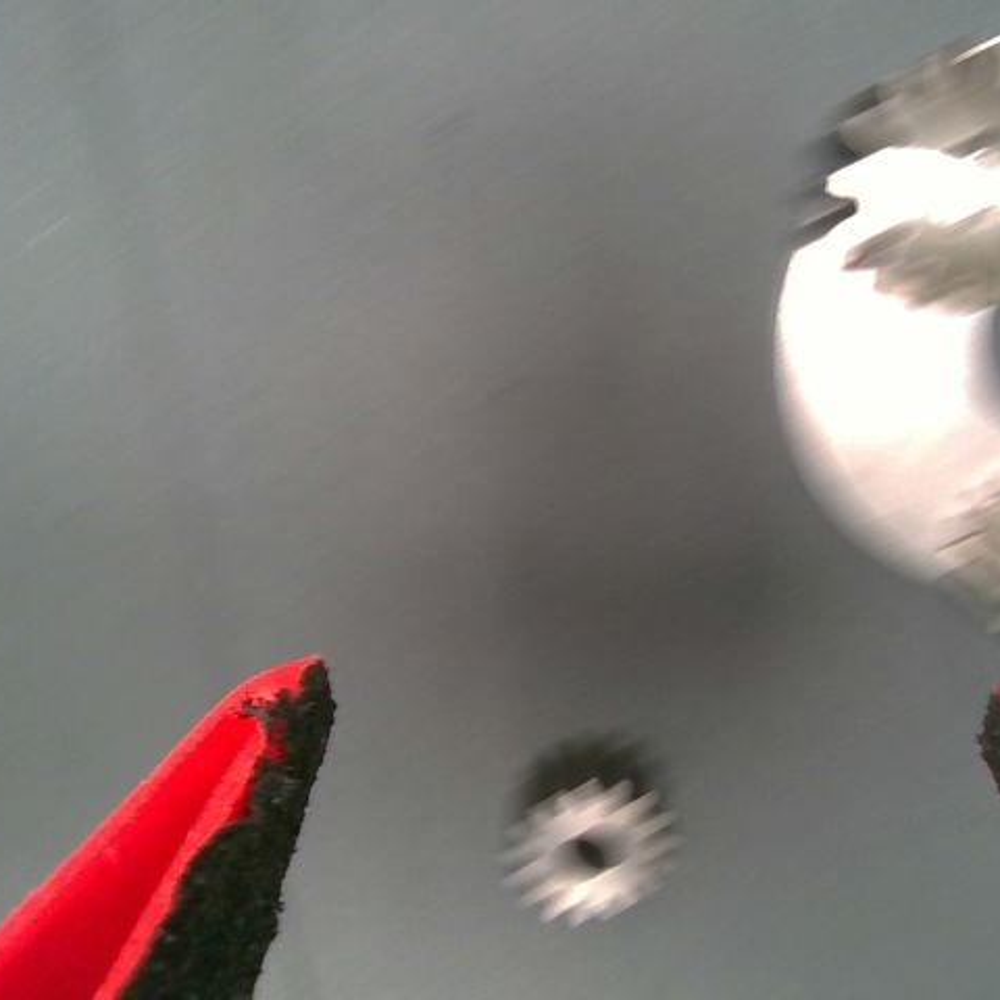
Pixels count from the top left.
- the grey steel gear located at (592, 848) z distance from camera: 246 mm
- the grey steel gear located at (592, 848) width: 53 mm
